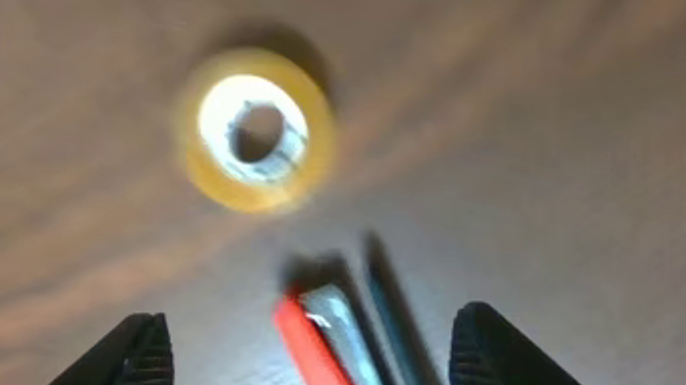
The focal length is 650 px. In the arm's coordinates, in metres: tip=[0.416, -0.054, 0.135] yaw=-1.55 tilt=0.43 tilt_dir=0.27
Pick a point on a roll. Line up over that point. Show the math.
Roll: pixel (255, 131)
Going straight down, the gripper lands at: (356, 215)
Offset right in the picture ≈ -0.038 m
Offset up in the picture ≈ 0.031 m
Picture right, in the arm's axes = (cos(yaw), sin(yaw)) = (cos(-1.55), sin(-1.55)) = (0.021, -1.000)
Picture up, in the arm's axes = (-sin(yaw), cos(yaw)) = (1.000, 0.021)
Move = offset right × picture right + offset up × picture up = -0.038 × (0.021, -1.000) + 0.031 × (1.000, 0.021) = (0.030, 0.039) m
Goal = tip + move = (0.416, -0.054) + (0.030, 0.039) = (0.446, -0.015) m
Distance to move = √(0.030² + 0.039²) = 0.049 m
Lined up to begin with (within 0.02 m)? 0.049 ≥ 0.02, so no
